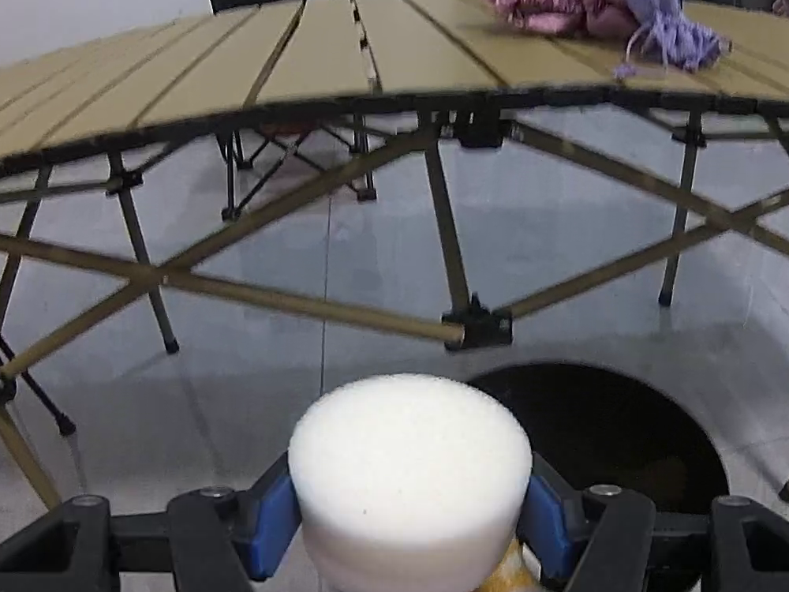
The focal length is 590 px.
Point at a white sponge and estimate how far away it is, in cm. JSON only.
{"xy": [409, 472], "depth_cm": 11.3}
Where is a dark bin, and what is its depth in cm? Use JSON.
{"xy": [602, 426], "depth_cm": 43.4}
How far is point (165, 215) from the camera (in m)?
1.31
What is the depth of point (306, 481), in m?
0.12
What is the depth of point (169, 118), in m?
0.24
